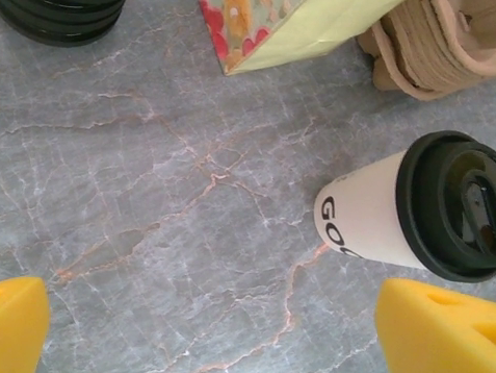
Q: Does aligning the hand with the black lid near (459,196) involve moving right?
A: yes
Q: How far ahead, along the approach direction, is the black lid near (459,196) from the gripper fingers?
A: roughly 12.4 centimetres
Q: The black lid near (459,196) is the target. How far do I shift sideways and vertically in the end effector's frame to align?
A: right 13.8 centimetres and down 5.2 centimetres
